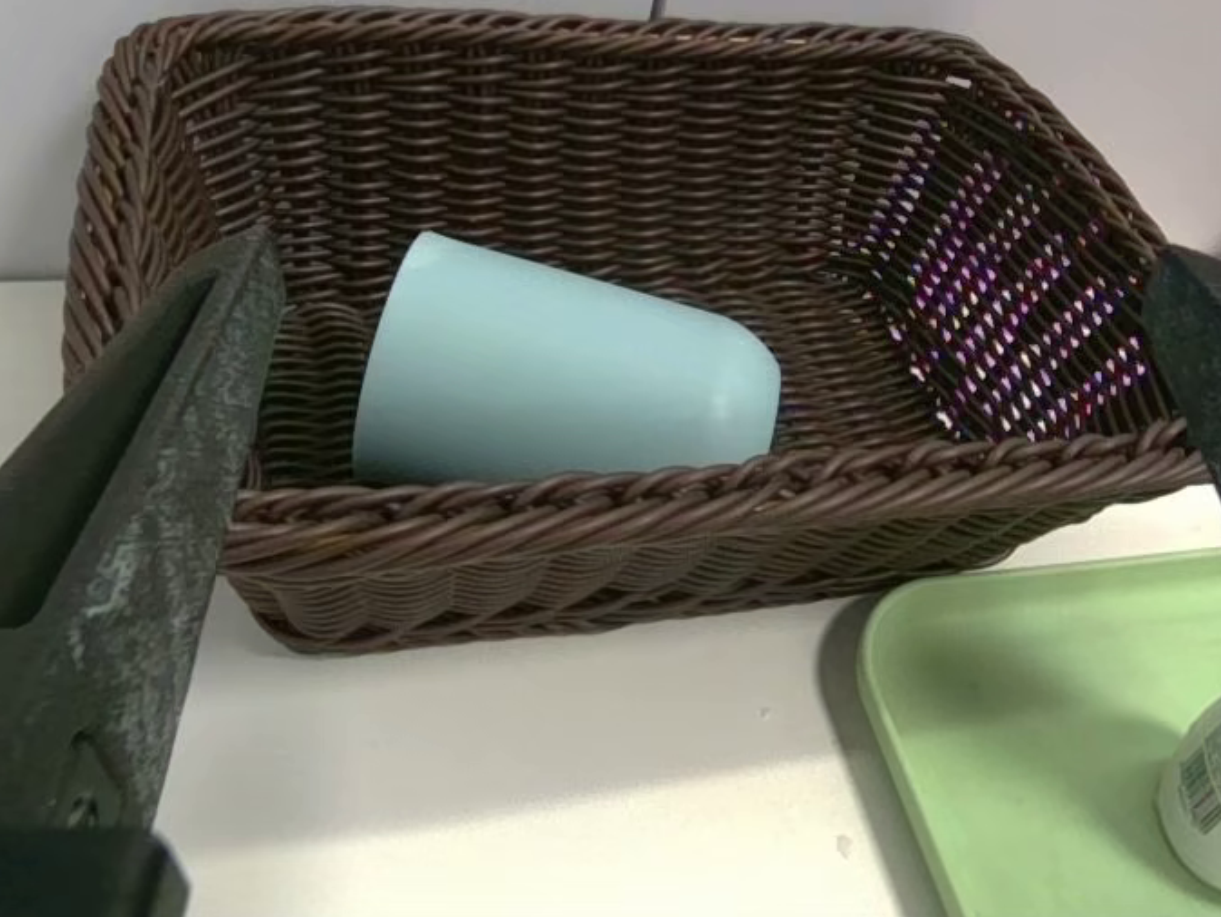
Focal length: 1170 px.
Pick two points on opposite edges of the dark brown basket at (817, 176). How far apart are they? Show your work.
True span ≈ 18.8 cm
Edge pixels: (596, 20), (652, 619)
Span in the image = √((652 − 596)² + (619 − 20)²) = 602 px
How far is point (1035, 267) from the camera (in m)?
0.379
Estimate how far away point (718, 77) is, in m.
0.394
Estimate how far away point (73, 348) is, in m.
0.244
